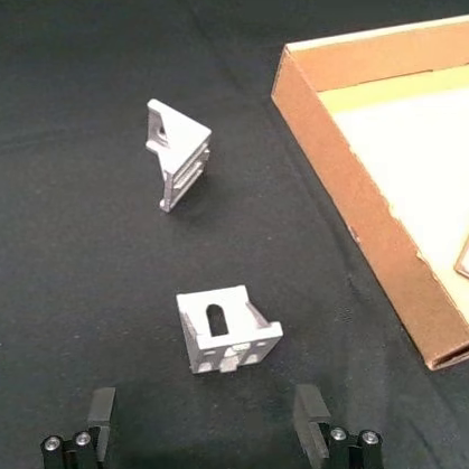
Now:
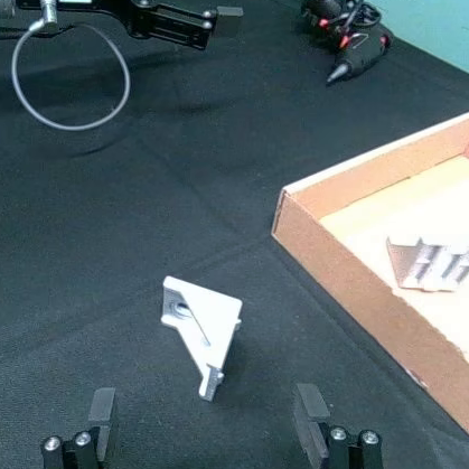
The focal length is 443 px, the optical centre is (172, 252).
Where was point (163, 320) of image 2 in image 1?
[148, 145]
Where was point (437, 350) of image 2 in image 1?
[373, 207]
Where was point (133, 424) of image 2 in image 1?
[99, 215]
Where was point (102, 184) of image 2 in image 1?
[127, 24]
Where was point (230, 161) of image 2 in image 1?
[256, 25]
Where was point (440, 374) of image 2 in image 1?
[371, 229]
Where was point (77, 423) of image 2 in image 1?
[55, 205]
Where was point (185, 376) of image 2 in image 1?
[152, 191]
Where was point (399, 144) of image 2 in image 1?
[423, 27]
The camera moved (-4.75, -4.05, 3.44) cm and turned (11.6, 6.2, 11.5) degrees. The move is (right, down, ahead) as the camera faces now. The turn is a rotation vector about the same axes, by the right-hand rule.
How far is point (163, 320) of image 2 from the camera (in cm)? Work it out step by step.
Match in image 1: (148, 145)
Lens distortion: small
Without the rotation = (148, 145) rotated by (-11.6, -6.2, -11.5) degrees = (89, 247)
Shift in x = 89 - 163 = -74 px
Pixels from centre = 89 - 172 = -83 px
Depth = (focal length × move right - pixels from centre × move ahead) / shift = (443 × (-4.75) - (-83) × 3.44) / (-74) = (-2104.25 - (-285.52)) / (-74) = -1818.73 / (-74) = 24.6 cm
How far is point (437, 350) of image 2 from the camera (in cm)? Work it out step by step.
Match in image 1: (373, 207)
Lens distortion: small
Without the rotation = (373, 207) rotated by (-11.6, -6.2, -11.5) degrees = (313, 264)
Shift in x = 313 - 437 = -124 px
Pixels from centre = 313 - 172 = 141 px
Depth = (focal length × move right - pixels from centre × move ahead) / shift = (443 × (-4.75) - 141 × 3.44) / (-124) = (-2104.25 - 485.04) / (-124) = -2589.29 / (-124) = 20.9 cm
